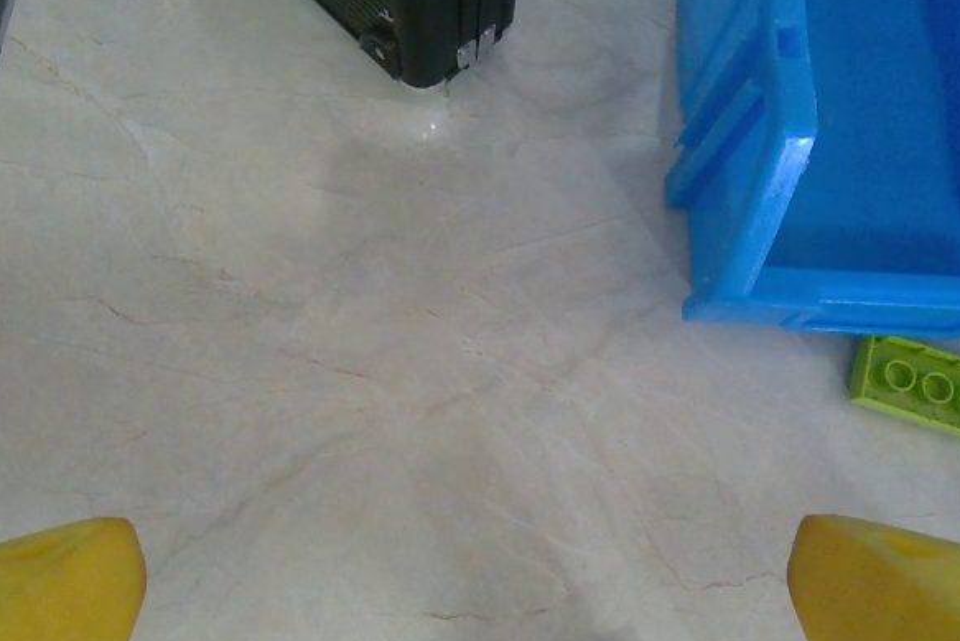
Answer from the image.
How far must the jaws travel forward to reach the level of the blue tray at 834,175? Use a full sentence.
The remaining forward travel before the fingers are even with the blue tray at 834,175 is 23cm.

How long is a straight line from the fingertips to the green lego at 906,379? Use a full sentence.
The gap between the jaw tips and the green lego at 906,379 is about 26cm.

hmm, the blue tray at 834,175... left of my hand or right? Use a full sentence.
Aligning the TCP with the blue tray at 834,175 requires a shift to the right.

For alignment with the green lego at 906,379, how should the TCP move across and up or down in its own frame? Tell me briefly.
It's 19cm to the right and 7cm down.

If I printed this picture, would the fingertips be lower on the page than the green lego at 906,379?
Yes.

